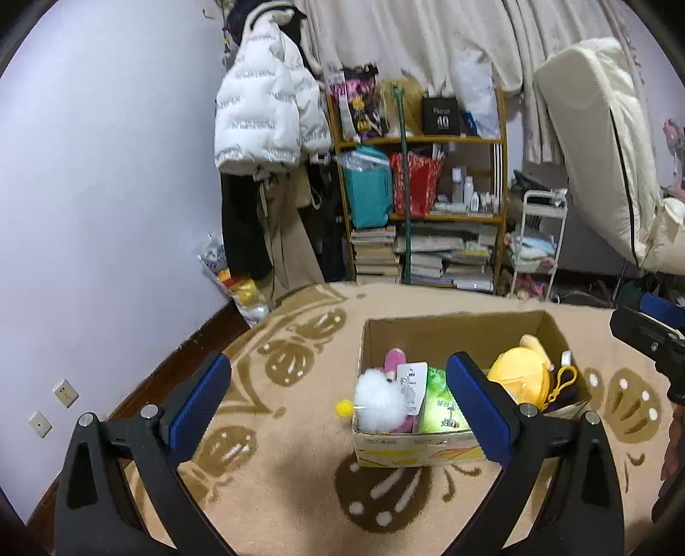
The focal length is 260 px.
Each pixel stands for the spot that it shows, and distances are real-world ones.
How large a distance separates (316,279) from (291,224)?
27.9 centimetres

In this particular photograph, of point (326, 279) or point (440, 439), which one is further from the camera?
point (326, 279)

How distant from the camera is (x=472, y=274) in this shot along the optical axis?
3.627ft

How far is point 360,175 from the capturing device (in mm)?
956

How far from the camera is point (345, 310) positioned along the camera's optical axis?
52.4 centimetres

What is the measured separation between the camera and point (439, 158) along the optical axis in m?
0.911

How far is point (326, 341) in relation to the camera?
456mm

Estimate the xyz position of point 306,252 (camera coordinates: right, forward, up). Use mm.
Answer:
(-143, 1152, 119)

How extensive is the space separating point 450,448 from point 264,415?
254mm

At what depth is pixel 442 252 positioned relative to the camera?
43.55 inches

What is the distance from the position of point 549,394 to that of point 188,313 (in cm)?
127.2

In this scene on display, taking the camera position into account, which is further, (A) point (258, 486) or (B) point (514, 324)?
(B) point (514, 324)

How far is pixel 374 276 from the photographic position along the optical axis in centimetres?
121.8

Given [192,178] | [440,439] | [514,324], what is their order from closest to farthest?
[440,439] < [514,324] < [192,178]

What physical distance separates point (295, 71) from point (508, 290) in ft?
4.193

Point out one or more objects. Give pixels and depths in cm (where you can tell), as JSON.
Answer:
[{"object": "white fluffy toy", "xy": [379, 402], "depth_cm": 20.3}, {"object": "pink plush", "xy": [393, 362]}, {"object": "tan patterned blanket", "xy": [300, 492], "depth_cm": 22.3}, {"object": "wooden bookshelf", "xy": [457, 219], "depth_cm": 99.0}, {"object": "white trolley", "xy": [537, 240], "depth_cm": 84.1}, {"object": "cardboard box", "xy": [450, 338], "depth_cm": 30.4}]

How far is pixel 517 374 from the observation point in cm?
21.2

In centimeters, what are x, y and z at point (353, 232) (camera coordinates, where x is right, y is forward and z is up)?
(6.5, 112.8, 20.0)
